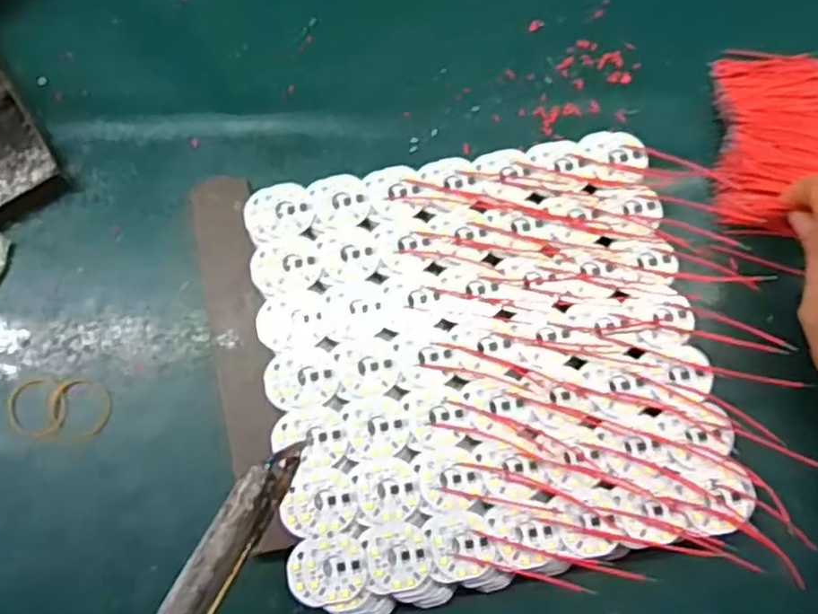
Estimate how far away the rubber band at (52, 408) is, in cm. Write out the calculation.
Edges: (6, 407), (67, 407)
Actual span ≈ 3.3 cm
Apparent span = 67 - 6 = 61 px
Focal length ≈ 690 px
Distance from the camera = focal length × actual span / apparent span = 690 × 3.3 / 61 = 37.3 cm
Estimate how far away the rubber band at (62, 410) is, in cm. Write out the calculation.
Edges: (47, 408), (113, 408)
Actual span ≈ 3.5 cm
Apparent span = 113 - 47 = 66 px
Distance from the camera = focal length × actual span / apparent span = 690 × 3.5 / 66 = 36.6 cm
